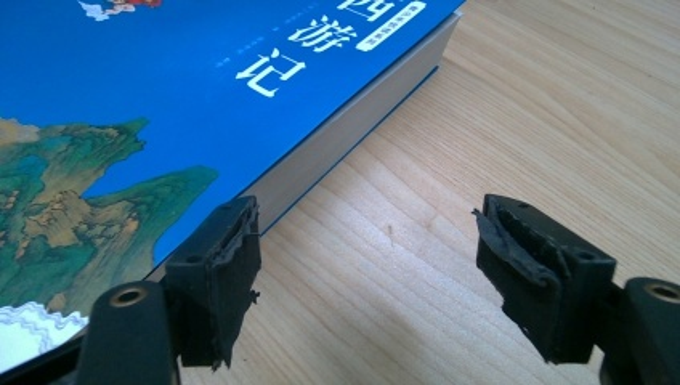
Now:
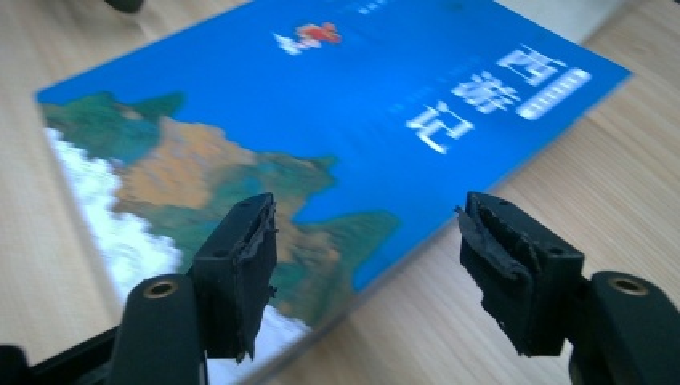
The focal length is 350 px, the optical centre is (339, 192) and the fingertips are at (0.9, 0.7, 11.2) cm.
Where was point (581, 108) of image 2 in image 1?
[421, 35]
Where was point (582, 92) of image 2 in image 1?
[418, 19]
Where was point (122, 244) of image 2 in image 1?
out of view
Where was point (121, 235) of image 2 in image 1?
out of view
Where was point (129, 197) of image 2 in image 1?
out of view
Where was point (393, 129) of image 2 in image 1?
[218, 82]
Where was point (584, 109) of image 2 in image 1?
[425, 37]
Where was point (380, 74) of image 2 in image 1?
[207, 31]
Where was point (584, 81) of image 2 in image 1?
[420, 9]
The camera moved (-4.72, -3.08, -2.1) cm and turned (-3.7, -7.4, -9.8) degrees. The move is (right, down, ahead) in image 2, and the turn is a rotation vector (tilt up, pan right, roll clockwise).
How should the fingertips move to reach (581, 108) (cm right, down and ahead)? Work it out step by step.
In image 1: (421, 35)
Lens distortion: small
Corrected for the turn = (421, 35) rotated by (3.7, 7.4, 9.8) degrees = (504, 21)
Parallax in y = 21 − 108 = -87 px
Pixels from centre = 21 − 192 = -171 px
Depth = (focal length × move down − pixels from centre × move ahead) ÷ parallax = (350 × (-3.08) − (-171) × (-2.1)) ÷ (-87) = (-1078 − 359.1) ÷ (-87) = -1437.1 ÷ (-87) = 16.5 cm
Right of the camera = (x − centre x) × depth ÷ focal length = (581 − 339) × 16.5 ÷ 350 = 11.4 cm
Down from the camera = (y − centre y) × depth ÷ focal length = (108 − 192) × 16.5 ÷ 350 = -4.0 cm
From the fingertips = (right, down, depth) − fingertips = (11.4, -4.0, 16.5) − (0.9, 0.7, 11.2) = (10.5, -4.7, 5.3) cm
Between the fingers? no
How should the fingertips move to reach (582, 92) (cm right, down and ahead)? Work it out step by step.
In image 1: (418, 19)
Lens distortion: small
Corrected for the turn = (418, 19) rotated by (3.7, 7.4, 9.8) degrees = (504, 3)
Parallax in y = 3 − 92 = -89 px
Pixels from centre = 3 − 192 = -189 px
Depth = (focal length × move down − pixels from centre × move ahead) ÷ parallax = (350 × (-3.08) − (-189) × (-2.1)) ÷ (-89) = (-1078 − 396.9) ÷ (-89) = -1474.9 ÷ (-89) = 16.6 cm
Right of the camera ≈ 11.7 cm
Down from the camera ≈ -4.8 cm
From the fingertips = (right, down, depth) − fingertips = (11.7, -4.8, 16.6) − (0.9, 0.7, 11.2) = (10.8, -5.5, 5.4) cm
Between the fingers? no
